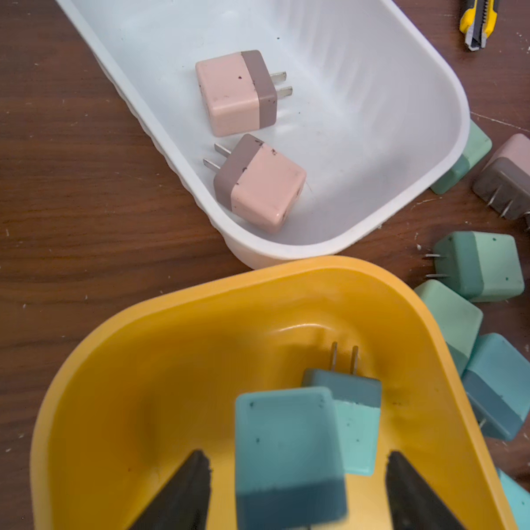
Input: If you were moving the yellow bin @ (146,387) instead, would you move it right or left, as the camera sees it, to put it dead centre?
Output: right
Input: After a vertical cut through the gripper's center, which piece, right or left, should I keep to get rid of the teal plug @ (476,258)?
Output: left
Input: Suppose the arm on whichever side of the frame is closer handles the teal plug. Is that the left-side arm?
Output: no
